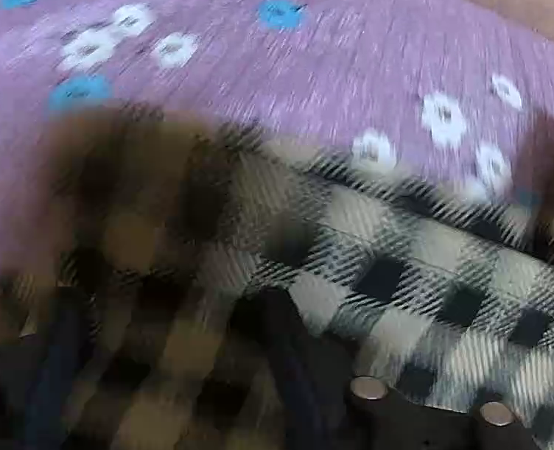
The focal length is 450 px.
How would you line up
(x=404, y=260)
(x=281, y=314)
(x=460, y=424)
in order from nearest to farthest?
(x=460, y=424), (x=281, y=314), (x=404, y=260)

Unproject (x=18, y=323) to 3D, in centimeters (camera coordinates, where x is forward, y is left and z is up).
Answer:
(11.7, 7.5, -3.1)

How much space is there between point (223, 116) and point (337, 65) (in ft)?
0.183

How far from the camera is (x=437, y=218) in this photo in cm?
12.9

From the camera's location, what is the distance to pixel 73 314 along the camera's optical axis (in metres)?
0.087

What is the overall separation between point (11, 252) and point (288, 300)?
0.088 m

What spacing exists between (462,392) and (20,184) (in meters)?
0.152

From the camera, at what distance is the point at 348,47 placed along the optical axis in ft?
0.604

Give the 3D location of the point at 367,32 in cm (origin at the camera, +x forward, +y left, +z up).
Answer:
(19.1, -4.5, 8.5)

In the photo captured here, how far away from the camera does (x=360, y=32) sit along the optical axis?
0.622 feet

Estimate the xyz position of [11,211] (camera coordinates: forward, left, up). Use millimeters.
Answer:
(131, 87, 3)

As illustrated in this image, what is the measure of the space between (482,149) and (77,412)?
0.563 feet

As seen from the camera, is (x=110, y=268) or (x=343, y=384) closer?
(x=343, y=384)

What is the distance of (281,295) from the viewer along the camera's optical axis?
106mm

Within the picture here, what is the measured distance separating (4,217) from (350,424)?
12.2 cm

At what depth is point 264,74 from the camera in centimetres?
17.0

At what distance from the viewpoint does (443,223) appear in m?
0.129

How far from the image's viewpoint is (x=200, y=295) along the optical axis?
116 millimetres

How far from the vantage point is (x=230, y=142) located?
0.401ft

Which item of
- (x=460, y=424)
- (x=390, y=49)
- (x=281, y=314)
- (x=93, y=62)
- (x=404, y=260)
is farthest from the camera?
(x=390, y=49)

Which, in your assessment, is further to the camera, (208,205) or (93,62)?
(93,62)

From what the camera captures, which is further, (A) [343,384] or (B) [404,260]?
(B) [404,260]
